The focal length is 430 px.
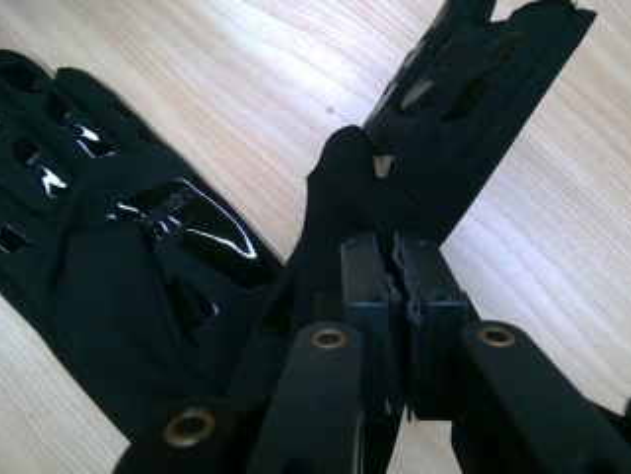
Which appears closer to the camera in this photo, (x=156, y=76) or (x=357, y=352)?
(x=357, y=352)

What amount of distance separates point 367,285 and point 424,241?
0.025 meters

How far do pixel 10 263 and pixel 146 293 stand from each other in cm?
5.9

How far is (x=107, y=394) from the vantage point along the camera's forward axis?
0.182m

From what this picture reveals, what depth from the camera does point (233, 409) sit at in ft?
0.197

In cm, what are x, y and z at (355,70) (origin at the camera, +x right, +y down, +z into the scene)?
(2.2, -8.8, 22.5)

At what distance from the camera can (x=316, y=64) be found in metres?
0.225

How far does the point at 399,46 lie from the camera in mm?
228

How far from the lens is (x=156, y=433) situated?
5.7 centimetres

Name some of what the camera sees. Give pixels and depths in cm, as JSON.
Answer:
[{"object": "flat glove", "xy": [79, 208], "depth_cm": 19.6}]

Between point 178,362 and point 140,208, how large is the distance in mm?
70

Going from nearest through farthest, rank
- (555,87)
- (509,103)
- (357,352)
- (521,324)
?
(357,352)
(509,103)
(521,324)
(555,87)

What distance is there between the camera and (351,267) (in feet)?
0.295

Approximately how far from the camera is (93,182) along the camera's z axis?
0.199 m

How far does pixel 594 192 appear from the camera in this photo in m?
0.218

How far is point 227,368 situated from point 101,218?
8.7 centimetres

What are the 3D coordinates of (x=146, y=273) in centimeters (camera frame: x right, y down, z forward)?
(-7.3, 1.6, 19.1)

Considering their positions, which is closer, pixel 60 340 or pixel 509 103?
pixel 509 103
